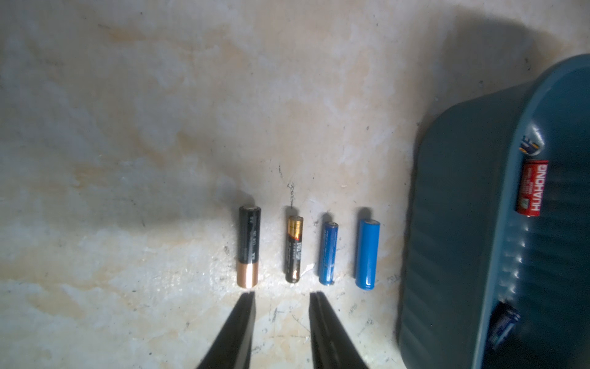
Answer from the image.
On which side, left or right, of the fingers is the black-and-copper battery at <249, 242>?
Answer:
Left.
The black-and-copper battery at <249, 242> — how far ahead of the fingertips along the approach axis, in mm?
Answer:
Approximately 36 mm.
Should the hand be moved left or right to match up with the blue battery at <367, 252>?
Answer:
Right.
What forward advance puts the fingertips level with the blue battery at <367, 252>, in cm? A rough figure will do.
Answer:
Approximately 5 cm.
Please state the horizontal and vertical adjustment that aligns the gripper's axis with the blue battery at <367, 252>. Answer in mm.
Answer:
58 mm to the right, 21 mm down.
